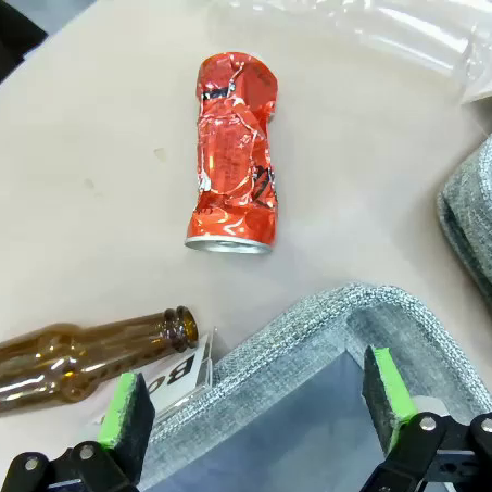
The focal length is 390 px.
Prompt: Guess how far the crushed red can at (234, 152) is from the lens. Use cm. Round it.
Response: Depth: 22 cm.

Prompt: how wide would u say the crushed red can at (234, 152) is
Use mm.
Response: About 43 mm across.

